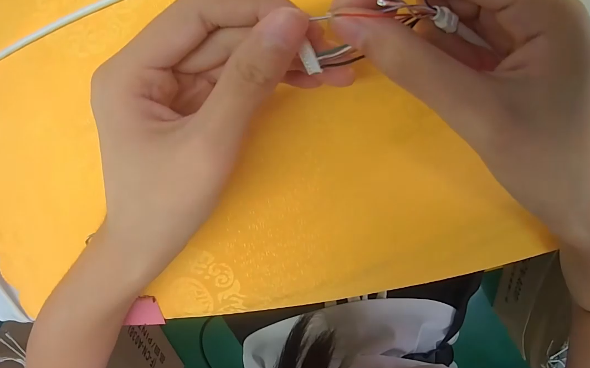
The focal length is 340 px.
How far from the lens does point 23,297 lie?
0.672 ft

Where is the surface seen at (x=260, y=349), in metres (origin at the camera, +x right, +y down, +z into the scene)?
(-0.034, 0.180, 0.338)

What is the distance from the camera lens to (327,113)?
170 millimetres

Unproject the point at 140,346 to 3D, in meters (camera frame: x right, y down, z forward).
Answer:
(-0.510, 0.544, 0.962)

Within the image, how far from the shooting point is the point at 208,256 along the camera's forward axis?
19.5 cm

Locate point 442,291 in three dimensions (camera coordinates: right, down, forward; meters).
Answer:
(0.164, 0.111, 0.332)

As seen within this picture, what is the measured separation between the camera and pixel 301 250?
195 millimetres

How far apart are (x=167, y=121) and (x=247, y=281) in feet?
0.418

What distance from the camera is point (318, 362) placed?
0.214 metres

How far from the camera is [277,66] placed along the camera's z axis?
9.6 cm

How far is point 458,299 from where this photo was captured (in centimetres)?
34.0

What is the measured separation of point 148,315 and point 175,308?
0.86 inches

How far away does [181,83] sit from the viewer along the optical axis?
110 mm

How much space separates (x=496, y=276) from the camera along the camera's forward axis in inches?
42.99

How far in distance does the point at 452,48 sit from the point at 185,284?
7.67 inches
